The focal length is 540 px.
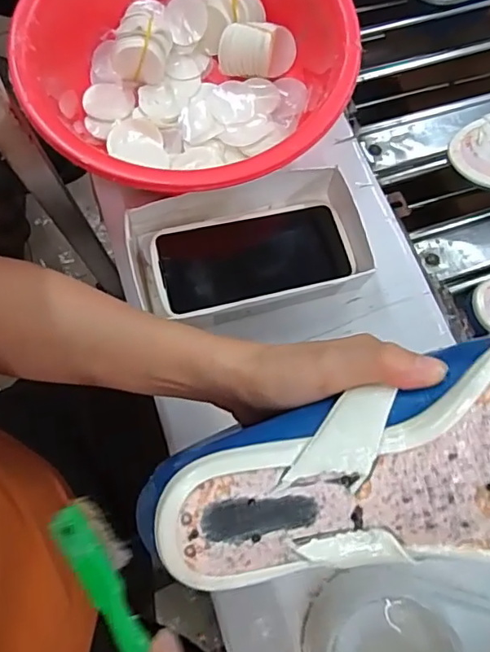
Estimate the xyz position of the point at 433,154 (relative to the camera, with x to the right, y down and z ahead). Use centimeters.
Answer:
(20.2, -18.5, 55.1)

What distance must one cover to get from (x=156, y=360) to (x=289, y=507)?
4.57 inches

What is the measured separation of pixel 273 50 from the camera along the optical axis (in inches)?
19.12

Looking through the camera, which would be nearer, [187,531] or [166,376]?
[187,531]

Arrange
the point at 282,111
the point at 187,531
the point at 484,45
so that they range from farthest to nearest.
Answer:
the point at 484,45, the point at 282,111, the point at 187,531

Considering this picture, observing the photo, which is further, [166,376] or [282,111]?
[282,111]

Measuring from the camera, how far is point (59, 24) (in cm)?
46.3

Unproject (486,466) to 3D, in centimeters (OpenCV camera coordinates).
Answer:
(10.9, 6.1, 25.6)

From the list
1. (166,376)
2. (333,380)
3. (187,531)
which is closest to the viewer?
(187,531)

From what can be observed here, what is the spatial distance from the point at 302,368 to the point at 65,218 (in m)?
0.399

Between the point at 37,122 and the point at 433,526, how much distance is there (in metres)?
0.371

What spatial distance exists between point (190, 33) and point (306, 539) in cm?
45.7

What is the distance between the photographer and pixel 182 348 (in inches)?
12.68

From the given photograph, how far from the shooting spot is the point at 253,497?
26.0 centimetres

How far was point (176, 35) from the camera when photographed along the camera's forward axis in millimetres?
502

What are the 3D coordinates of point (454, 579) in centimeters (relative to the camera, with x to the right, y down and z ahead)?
(15.2, 17.9, 42.6)

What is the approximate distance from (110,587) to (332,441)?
0.112 meters

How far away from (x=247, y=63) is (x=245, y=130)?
71 millimetres

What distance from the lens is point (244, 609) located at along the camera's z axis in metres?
0.427

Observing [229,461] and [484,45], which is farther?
[484,45]

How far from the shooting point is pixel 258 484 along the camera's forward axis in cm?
26.1

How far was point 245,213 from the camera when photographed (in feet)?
1.554

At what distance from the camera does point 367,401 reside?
275 millimetres
